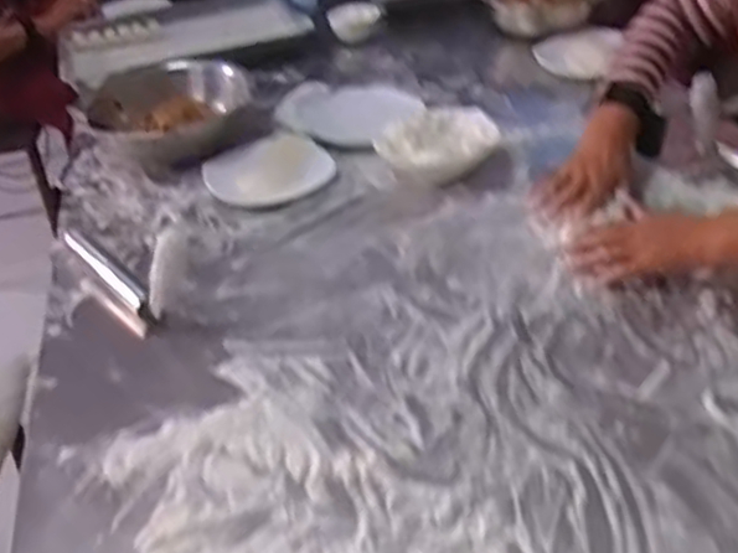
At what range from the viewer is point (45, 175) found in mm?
2030

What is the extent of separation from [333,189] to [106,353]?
410 mm

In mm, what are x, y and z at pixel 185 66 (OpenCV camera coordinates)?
(-308, -353, 1468)

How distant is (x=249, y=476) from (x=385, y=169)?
1.928ft

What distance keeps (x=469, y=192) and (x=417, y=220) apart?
0.094 meters

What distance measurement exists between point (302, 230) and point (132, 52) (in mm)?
767

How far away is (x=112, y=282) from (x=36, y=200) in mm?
1160

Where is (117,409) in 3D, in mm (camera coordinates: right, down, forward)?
(-260, 138, 903)

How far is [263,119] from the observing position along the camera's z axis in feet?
4.632

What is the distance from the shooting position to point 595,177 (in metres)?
1.133

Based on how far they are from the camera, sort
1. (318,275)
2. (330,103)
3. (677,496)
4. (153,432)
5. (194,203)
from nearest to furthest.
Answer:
1. (677,496)
2. (153,432)
3. (318,275)
4. (194,203)
5. (330,103)

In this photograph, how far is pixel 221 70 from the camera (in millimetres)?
1402

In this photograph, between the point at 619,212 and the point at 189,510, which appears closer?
the point at 189,510

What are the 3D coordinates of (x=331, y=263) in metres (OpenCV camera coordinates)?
(-0.046, -0.016, 1.094)

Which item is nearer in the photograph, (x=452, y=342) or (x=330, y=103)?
(x=452, y=342)

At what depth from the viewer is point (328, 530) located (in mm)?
776

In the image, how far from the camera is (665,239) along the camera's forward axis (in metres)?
1.011

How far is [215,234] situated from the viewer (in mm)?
1167

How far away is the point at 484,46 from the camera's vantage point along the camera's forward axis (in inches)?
64.63

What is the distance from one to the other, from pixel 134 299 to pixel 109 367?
0.101 metres

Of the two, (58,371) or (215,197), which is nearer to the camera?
(58,371)

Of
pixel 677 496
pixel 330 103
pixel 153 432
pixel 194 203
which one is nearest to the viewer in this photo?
pixel 677 496

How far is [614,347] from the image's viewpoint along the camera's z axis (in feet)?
3.103
